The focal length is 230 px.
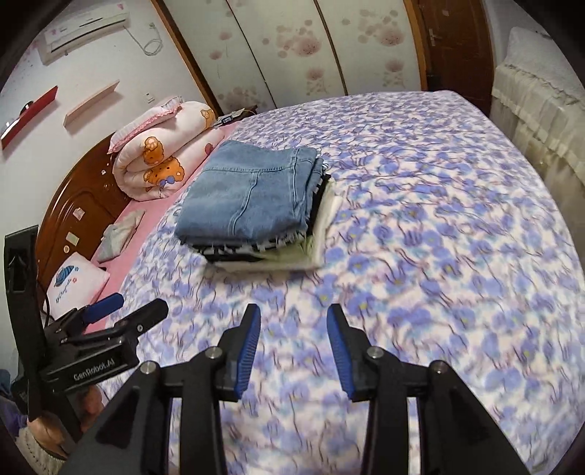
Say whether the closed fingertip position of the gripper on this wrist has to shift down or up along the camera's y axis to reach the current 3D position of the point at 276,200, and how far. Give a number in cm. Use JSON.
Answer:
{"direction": "up", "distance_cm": 12.9}

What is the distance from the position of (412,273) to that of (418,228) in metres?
0.11

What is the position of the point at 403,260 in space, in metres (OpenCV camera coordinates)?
(0.216, 0.018, 0.404)

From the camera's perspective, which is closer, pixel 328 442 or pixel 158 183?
pixel 328 442

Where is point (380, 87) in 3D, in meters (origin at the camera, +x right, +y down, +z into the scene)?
(0.737, -1.380, 1.415)

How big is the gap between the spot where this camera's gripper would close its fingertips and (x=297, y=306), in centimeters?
30.1

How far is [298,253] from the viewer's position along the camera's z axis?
0.42 meters

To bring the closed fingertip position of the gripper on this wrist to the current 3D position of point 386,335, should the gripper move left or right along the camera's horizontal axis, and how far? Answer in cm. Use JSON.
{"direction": "right", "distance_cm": 15.7}

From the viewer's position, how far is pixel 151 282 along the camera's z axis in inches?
24.20

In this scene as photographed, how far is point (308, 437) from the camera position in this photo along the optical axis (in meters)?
0.27

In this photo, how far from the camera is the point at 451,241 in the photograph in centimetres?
38.2

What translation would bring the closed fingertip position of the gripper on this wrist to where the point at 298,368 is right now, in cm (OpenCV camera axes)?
(0.9, 16.5, 22.3)

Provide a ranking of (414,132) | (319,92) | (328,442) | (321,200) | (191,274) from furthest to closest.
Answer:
(319,92)
(414,132)
(191,274)
(321,200)
(328,442)

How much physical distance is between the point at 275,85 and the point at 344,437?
2296 mm

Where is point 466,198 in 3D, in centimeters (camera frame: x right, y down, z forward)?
(43.1, -13.2, 42.4)

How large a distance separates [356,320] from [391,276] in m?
0.11

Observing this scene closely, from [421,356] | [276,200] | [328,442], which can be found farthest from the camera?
[276,200]

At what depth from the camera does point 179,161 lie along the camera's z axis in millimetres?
999

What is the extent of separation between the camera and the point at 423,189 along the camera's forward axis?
0.48m

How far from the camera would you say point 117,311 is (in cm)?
59.0

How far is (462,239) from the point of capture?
375 millimetres

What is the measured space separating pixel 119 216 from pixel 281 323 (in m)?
1.33

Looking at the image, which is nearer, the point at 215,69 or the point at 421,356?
the point at 421,356

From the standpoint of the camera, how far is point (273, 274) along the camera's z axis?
49.2cm

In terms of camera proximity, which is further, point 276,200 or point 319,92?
point 319,92

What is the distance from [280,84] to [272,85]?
0.09 m

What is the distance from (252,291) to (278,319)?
0.10 metres
